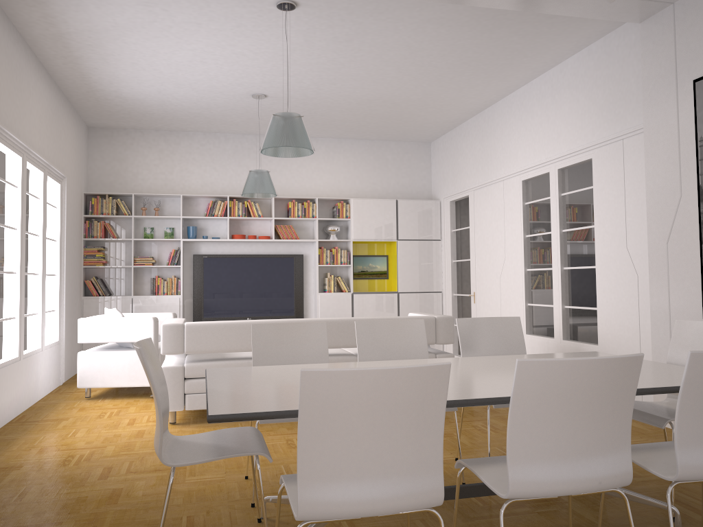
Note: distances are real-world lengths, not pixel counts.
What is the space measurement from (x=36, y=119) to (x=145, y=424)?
329 centimetres

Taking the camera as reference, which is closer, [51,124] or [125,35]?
[125,35]

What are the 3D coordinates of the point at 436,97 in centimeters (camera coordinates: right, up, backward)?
(108, 194, -772)

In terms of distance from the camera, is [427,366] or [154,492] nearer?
[427,366]

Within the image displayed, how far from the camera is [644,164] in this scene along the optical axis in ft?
17.4

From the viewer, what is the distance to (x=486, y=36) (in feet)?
19.0

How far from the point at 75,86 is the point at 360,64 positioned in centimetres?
338

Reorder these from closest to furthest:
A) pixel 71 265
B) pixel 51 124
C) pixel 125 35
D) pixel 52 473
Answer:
pixel 52 473, pixel 125 35, pixel 51 124, pixel 71 265

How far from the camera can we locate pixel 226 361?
17.0 ft

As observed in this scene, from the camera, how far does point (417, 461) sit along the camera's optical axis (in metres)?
1.92

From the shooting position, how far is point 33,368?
604 cm

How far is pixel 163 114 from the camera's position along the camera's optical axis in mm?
8357

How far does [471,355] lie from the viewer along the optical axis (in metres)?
4.03

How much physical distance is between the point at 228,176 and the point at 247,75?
2.81 m

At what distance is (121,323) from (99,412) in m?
0.99

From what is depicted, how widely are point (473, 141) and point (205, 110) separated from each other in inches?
147

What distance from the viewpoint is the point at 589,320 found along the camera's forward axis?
612cm

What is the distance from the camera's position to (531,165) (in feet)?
23.3

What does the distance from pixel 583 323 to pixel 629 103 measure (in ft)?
7.22

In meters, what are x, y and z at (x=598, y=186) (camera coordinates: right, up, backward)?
(2.40, 0.63, -5.90)

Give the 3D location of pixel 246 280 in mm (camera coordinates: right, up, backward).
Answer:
(-1586, -448, -9221)

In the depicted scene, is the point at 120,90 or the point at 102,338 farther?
the point at 120,90

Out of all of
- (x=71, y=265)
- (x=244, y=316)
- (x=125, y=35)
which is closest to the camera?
(x=125, y=35)
